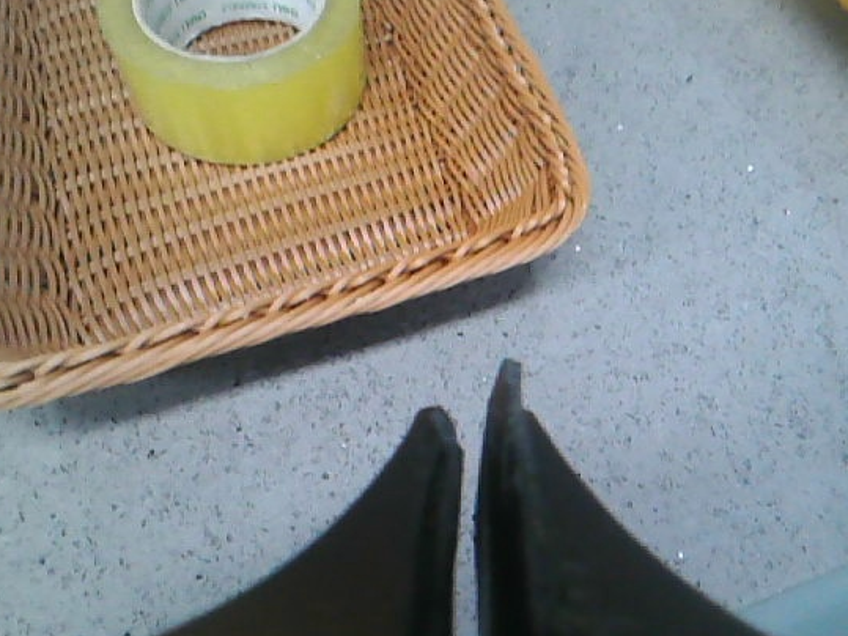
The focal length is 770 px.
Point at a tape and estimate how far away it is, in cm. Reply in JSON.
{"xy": [274, 103], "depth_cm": 32.6}
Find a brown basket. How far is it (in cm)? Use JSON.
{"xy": [139, 260], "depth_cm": 33.2}
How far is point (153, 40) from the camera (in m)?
0.32
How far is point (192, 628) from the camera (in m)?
0.06
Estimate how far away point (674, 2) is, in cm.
44.8
